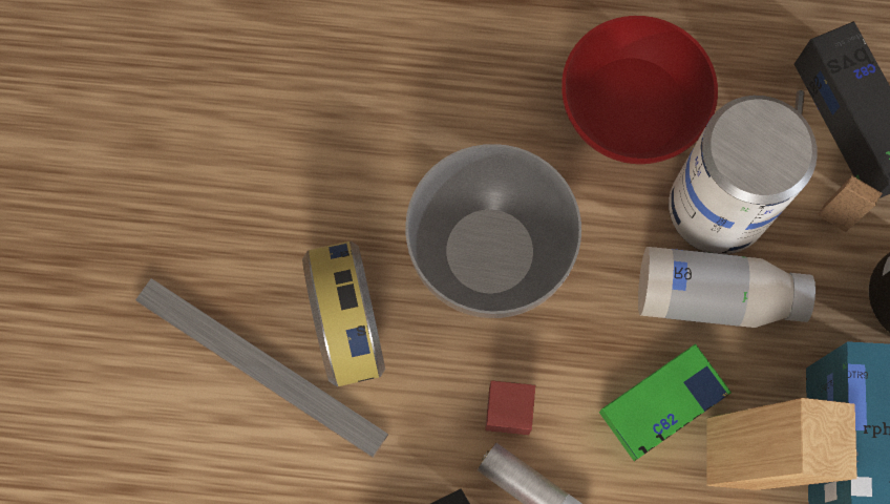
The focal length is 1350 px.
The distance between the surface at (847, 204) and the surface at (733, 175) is 0.120 m.
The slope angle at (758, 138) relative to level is 0 deg.
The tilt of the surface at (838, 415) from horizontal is 20 deg.
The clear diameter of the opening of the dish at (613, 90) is 0.096 m.
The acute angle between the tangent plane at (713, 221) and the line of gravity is 0 deg.
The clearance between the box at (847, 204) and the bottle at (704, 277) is 0.046 m.
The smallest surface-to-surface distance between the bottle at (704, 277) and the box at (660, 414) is 0.014 m.
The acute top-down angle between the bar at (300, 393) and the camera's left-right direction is 33 deg.
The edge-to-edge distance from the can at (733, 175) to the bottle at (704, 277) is 0.005 m.
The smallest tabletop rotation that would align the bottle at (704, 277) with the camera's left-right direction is 6 deg.
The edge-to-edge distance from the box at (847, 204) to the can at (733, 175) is 0.032 m.
